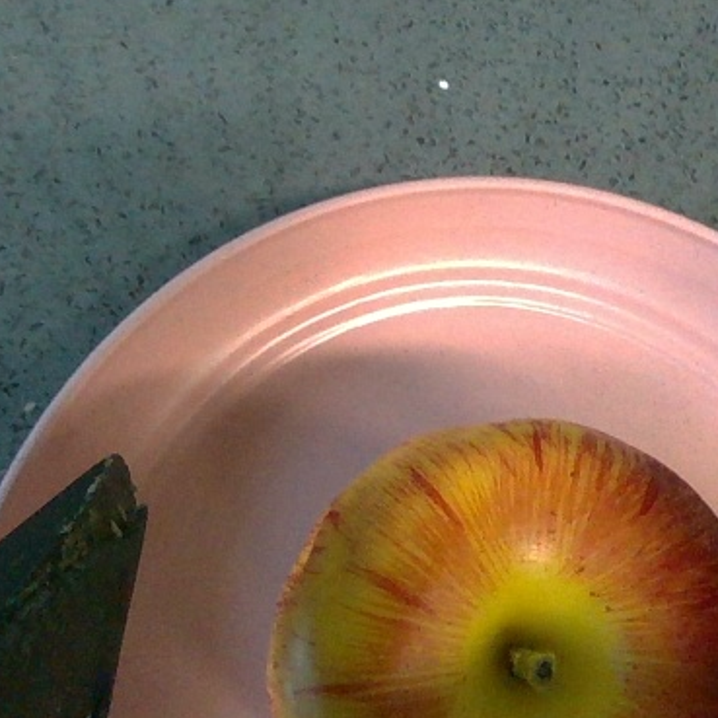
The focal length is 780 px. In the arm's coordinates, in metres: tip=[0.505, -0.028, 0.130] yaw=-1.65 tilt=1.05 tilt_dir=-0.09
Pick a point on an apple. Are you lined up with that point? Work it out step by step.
Apple: at (534, 602)
Where the gripper would land, going straight down: (440, 479)
Offset right in the picture ≈ 0.012 m
Offset up in the picture ≈ -0.015 m
Picture right, in the arm's axes = (cos(yaw), sin(yaw)) = (cos(-1.65), sin(-1.65)) = (-0.079, -0.997)
Picture up, in the arm's axes = (-sin(yaw), cos(yaw)) = (0.997, -0.079)
Move = offset right × picture right + offset up × picture up = 0.012 × (-0.079, -0.997) + (-0.015) × (0.997, -0.079) = (-0.016, -0.011) m
Target = tip + move = (0.505, -0.028) + (-0.016, -0.011) = (0.489, -0.039) m
Length of the move = √((-0.016)² + (-0.011)²) = 0.019 m
Lined up (within 0.02 m)? 0.019 < 0.02, so yes
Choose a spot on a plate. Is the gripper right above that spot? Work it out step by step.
Plate: at (395, 292)
Where the gripper would land, going straight down: (440, 479)
Offset right in the picture ≈ -0.003 m
Offset up in the picture ≈ 0.060 m
Picture right, in the arm's axes = (cos(yaw), sin(yaw)) = (cos(-1.65), sin(-1.65)) = (-0.079, -0.997)
Picture up, in the arm's axes = (-sin(yaw), cos(yaw)) = (0.997, -0.079)
Move = offset right × picture right + offset up × picture up = -0.003 × (-0.079, -0.997) + 0.060 × (0.997, -0.079) = (0.060, -0.002) m
Target = tip + move = (0.505, -0.028) + (0.060, -0.002) = (0.565, -0.030) m
Length of the move = √(0.060² + (-0.002)²) = 0.060 m
Lined up (within 0.02 m)? 0.060 ≥ 0.02, so no
